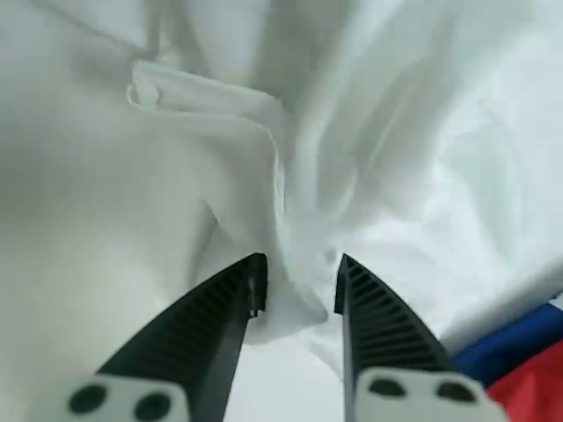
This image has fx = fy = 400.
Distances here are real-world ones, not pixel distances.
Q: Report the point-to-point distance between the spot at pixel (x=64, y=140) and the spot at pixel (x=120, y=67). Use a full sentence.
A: The real-world distance between the spot at pixel (x=64, y=140) and the spot at pixel (x=120, y=67) is approximately 4.1 cm.
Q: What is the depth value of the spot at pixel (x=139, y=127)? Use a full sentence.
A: The spot at pixel (x=139, y=127) has a depth from the camera of 17.3 cm.
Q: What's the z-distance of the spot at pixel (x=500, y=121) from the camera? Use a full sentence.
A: The spot at pixel (x=500, y=121) has a depth from the camera of 17.8 cm.
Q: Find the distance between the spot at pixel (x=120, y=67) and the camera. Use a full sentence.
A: Seen from the camera, the spot at pixel (x=120, y=67) lies at a depth of 16.5 cm.
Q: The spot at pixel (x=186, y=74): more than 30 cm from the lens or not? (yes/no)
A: No.
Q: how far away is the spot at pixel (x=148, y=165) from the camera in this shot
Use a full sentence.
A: The depth at the spot at pixel (x=148, y=165) is 17.8 cm.
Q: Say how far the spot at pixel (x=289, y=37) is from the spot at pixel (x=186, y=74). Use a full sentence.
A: The Euclidean distance from the spot at pixel (x=289, y=37) to the spot at pixel (x=186, y=74) measures 4.5 cm.
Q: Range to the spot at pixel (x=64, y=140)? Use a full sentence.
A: Looking through the camera, the spot at pixel (x=64, y=140) is about 17.3 cm away.
